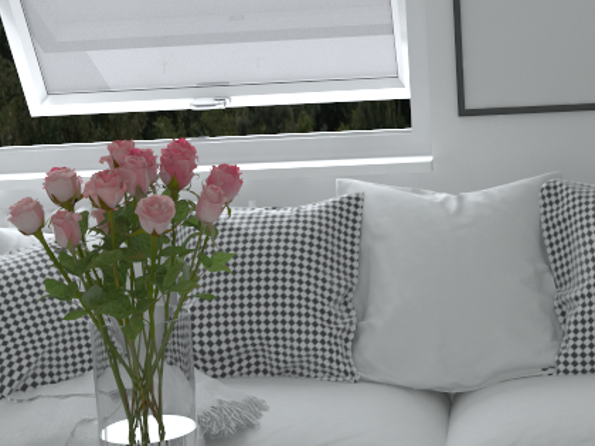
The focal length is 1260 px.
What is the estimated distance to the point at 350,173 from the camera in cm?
348

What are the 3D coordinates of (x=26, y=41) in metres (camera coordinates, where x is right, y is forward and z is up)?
(-0.87, 4.06, 0.58)

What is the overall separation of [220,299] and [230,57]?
1.18m

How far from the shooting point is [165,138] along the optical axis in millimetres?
8133

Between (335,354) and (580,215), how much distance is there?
69 cm

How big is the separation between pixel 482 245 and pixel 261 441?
2.45 feet

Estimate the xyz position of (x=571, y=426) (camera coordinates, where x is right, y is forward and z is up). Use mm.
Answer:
(565, 2578, -420)

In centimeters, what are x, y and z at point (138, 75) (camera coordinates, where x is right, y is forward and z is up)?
(-52, 412, 48)

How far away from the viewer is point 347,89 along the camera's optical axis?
4025 millimetres

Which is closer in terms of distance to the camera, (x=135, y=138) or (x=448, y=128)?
(x=448, y=128)

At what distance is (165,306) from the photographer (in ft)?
6.89

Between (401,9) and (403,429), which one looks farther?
(401,9)

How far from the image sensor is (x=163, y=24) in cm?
399

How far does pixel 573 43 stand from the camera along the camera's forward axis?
3386mm

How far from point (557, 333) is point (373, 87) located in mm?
1297

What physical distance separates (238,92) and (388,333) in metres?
1.35

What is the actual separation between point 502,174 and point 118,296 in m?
1.74

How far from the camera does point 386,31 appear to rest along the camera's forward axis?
12.8 ft

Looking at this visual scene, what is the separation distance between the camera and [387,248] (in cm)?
309

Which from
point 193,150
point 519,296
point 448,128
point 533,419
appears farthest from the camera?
point 448,128

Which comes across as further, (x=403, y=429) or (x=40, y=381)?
(x=40, y=381)

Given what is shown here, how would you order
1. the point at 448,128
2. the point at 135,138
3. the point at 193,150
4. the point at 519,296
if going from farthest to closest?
the point at 135,138 > the point at 448,128 > the point at 519,296 > the point at 193,150

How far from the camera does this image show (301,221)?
3.16m
